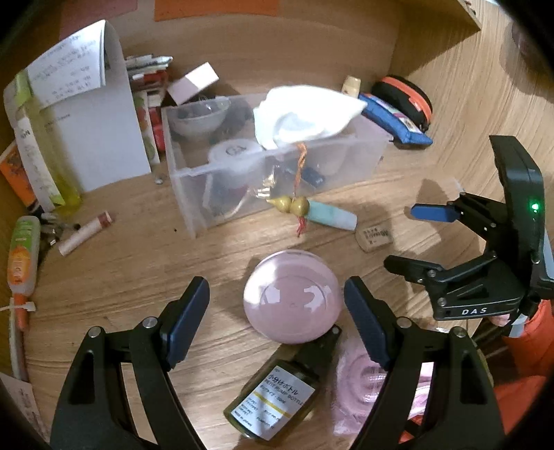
Along the camera's viewing axis, the round pink case near <293, 295> is 12 cm out.
From the viewpoint of this photo, the wooden table near <138, 262> is 17 cm away.
The z-distance from the camera to the olive pump bottle near <273, 401> is 8 cm.
Between pixel <440, 273> and pixel <434, 120>, the nearer to the camera turns out to be pixel <440, 273>.
By my estimate, pixel <386, 222> is 23 cm from the camera.
The direct distance between pixel <381, 68> and the olive pump bottle near <273, 401> works out to 61 cm.
The distance between the camera and pixel <194, 128> comes out to 26 cm.
